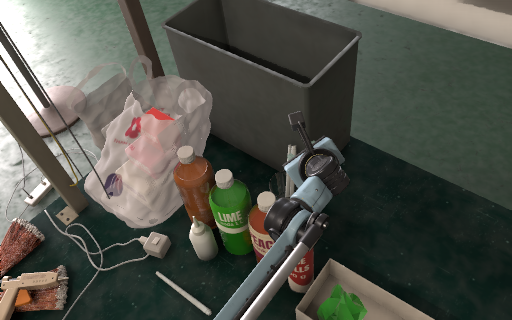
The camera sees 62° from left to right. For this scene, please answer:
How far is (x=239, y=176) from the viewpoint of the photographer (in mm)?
1134

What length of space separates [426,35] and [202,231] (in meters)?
2.275

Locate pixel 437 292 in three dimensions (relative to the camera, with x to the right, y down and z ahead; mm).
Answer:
(376, 274, 884)

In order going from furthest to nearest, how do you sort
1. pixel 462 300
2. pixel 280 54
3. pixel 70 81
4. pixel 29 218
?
1. pixel 70 81
2. pixel 29 218
3. pixel 280 54
4. pixel 462 300

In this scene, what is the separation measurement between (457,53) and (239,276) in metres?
2.152

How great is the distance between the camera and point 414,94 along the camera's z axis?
231.9 centimetres

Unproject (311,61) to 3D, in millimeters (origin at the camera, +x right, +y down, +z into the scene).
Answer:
(138, -245, 1062)

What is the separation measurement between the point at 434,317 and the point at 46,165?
893 mm

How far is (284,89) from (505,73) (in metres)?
1.998

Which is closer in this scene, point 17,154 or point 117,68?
point 17,154

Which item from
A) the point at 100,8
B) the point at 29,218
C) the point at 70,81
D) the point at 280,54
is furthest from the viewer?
the point at 100,8

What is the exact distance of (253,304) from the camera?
1.640ft

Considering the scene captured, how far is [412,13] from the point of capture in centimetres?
13.4

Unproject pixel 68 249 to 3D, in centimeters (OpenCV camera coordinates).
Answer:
(-46.0, 21.9, 104.7)

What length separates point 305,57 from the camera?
1.066 m

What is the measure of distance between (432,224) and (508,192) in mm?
1130

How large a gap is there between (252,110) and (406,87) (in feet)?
5.298

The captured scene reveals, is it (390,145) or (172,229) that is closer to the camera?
(172,229)

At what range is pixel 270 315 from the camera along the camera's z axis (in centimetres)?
89.1

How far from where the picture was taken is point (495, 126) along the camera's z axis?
211.6 cm

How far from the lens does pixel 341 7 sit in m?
2.932

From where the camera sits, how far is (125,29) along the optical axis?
120.06 inches

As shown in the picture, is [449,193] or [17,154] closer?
[449,193]
